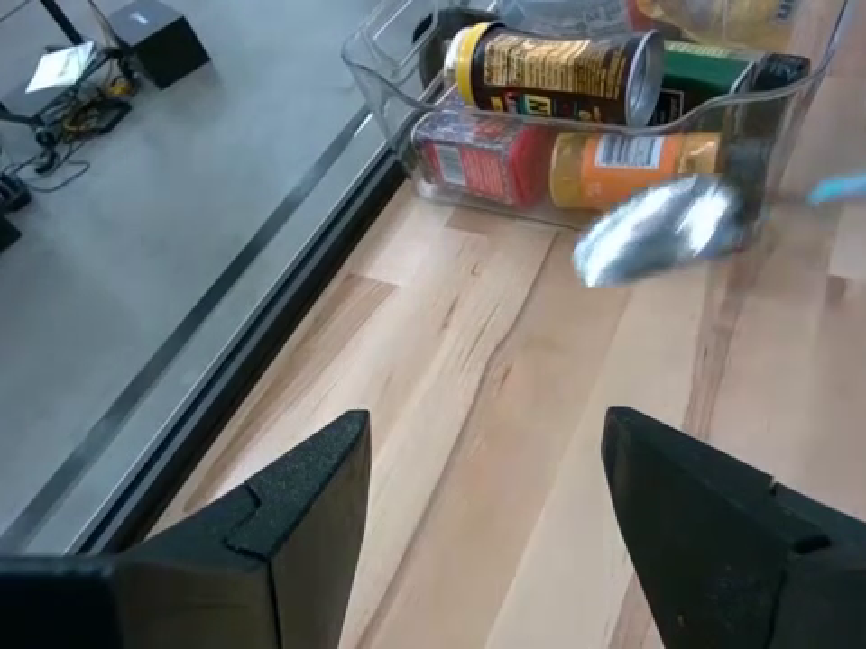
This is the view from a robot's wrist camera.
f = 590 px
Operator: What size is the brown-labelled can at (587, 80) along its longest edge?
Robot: 4.8 inches
